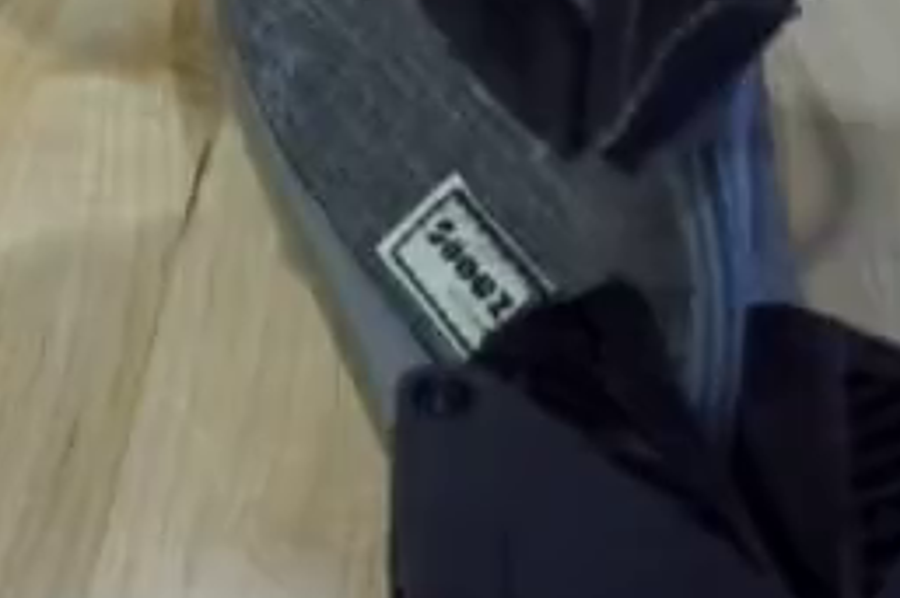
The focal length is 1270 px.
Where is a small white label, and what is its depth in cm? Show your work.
Position in the image: (457, 260)
Endpoints: (415, 303), (502, 232)
Size in the image = sqrt((502 - 415)^2 + (303 - 232)^2) = 112 px
Physical size ≈ 1.9 cm
Depth = focal length * physical size / size in the image = 1270 * 1.9 / 112 = 21.5 cm
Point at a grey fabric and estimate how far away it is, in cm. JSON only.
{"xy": [369, 117], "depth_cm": 21.9}
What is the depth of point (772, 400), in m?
0.170
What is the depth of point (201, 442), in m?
0.247
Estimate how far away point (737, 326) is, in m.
0.180
